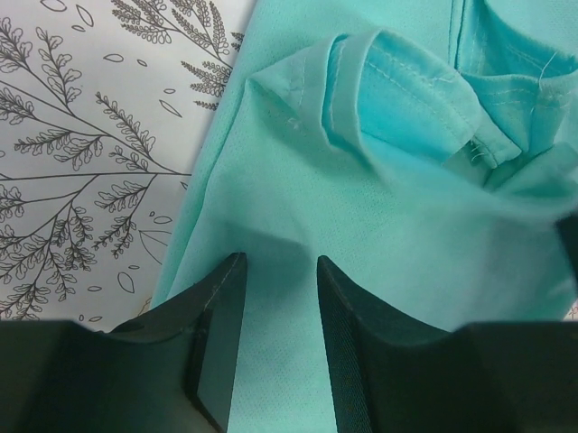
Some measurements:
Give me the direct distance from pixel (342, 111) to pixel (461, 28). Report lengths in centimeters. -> 7.7 centimeters.
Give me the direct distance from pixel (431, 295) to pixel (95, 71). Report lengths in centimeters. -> 18.0 centimeters.
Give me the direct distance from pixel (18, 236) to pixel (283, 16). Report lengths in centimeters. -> 12.5 centimeters.
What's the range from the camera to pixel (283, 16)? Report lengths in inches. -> 5.3 inches.
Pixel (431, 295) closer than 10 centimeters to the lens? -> Nope.
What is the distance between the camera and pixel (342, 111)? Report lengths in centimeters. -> 13.1 centimeters.
